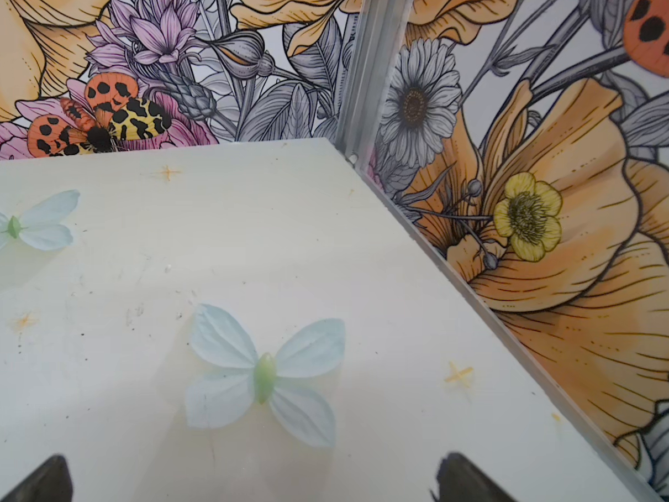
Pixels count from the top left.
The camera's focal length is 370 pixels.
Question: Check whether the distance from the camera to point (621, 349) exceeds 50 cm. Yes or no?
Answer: no

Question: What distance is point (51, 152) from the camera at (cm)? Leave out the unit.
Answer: 35.9

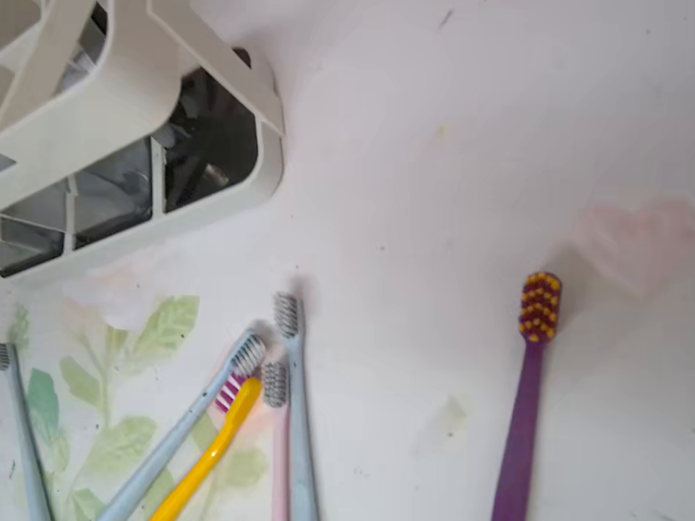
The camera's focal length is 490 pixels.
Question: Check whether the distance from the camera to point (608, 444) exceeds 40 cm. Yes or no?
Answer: no

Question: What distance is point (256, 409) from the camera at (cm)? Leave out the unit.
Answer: 23.7

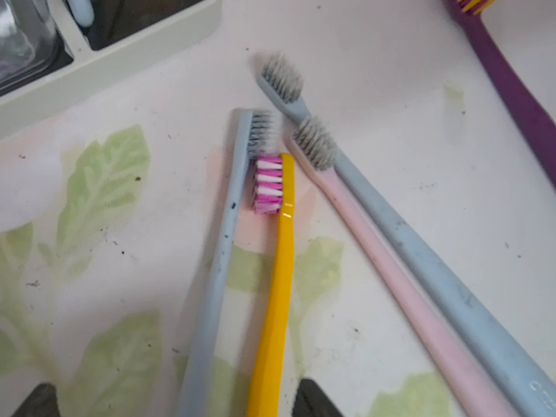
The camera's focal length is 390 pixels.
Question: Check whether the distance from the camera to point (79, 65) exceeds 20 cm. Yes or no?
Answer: no

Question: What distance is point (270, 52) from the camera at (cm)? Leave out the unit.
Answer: 18.6

